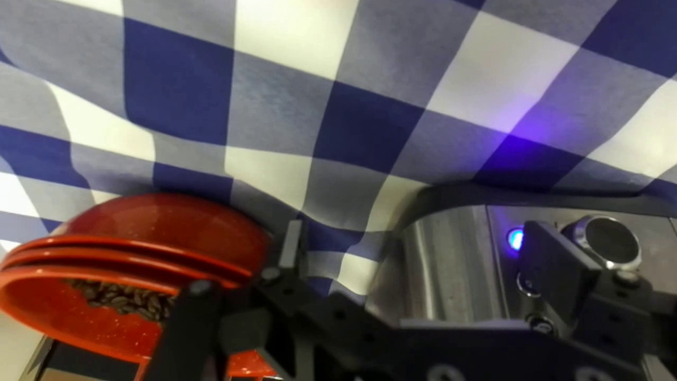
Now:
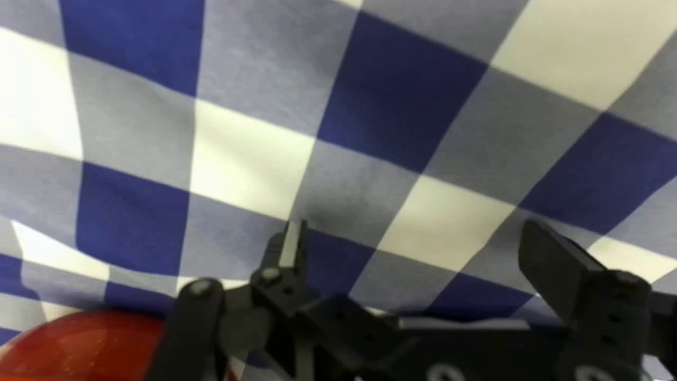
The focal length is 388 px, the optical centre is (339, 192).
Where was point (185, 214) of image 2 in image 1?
[230, 76]
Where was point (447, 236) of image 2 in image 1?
[500, 91]
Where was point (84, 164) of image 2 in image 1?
[125, 20]
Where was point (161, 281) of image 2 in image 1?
[209, 154]
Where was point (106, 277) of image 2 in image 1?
[152, 157]
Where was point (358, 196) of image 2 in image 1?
[410, 44]
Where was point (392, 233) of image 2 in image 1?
[442, 90]
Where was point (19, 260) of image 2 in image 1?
[67, 143]
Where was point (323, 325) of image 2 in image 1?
on the gripper
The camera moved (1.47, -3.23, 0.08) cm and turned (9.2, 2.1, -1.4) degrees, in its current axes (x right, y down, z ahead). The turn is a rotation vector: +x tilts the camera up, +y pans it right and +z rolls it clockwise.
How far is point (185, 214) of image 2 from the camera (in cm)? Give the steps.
Same point in image 1: (230, 76)
Lens distortion: small
With the camera's turn undone = (230, 76) rotated by (-9.2, -2.1, 1.4) degrees = (221, 138)
Parallax in y = 138 − 214 = -76 px
Pixels from centre = 138 − 192 = -54 px
Depth = (focal length × move down − pixels from centre × move ahead) / parallax = (388 × (-3.23) − (-54) × 0.08) / (-76) = (-1253.24 − (-4.32)) / (-76) = -1248.92 / (-76) = 16.4 cm
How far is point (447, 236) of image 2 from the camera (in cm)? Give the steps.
Same point in image 1: (500, 91)
Lens distortion: small
With the camera's turn undone = (500, 91) rotated by (-9.2, -2.1, 1.4) degrees = (481, 160)
Parallax in y = 160 − 236 = -76 px
Pixels from centre = 160 − 192 = -32 px
Depth = (focal length × move down − pixels from centre × move ahead) / parallax = (388 × (-3.23) − (-32) × 0.08) / (-76) = (-1253.24 − (-2.56)) / (-76) = -1250.68 / (-76) = 16.5 cm
